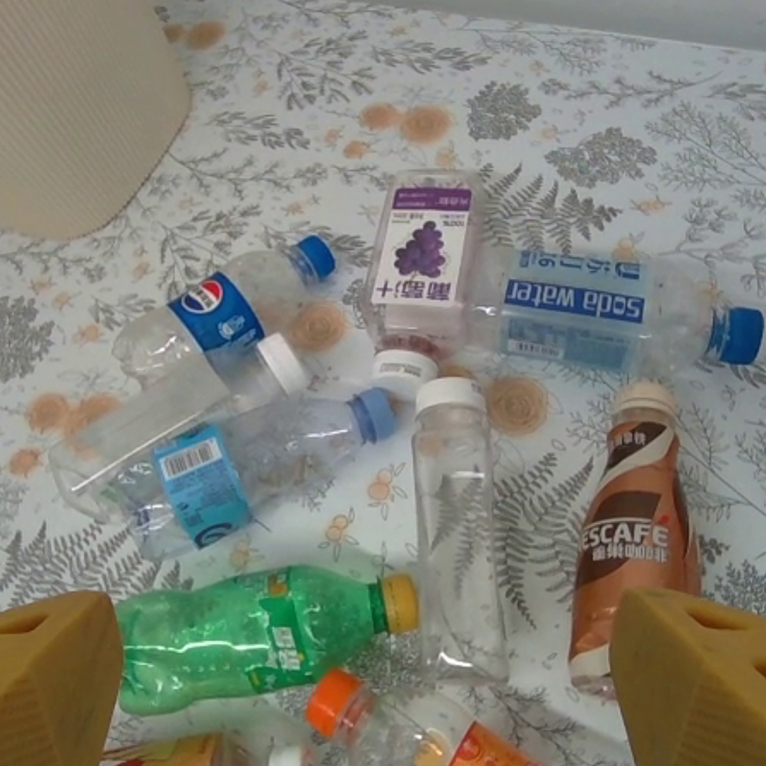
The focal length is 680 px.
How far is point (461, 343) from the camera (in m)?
0.429
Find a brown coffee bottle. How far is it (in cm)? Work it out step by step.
Location: (636, 535)
Edges: (582, 532), (694, 542)
Size in the image = √((694 - 582)² + (542 - 532)²) = 112 px
Physical size ≈ 5.1 cm
Depth = focal length · physical size / size in the image = 680 · 5.1 / 112 = 31.0 cm
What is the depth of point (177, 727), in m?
0.376
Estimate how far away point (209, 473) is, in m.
0.362
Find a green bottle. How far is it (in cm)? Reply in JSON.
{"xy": [257, 629], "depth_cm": 33.5}
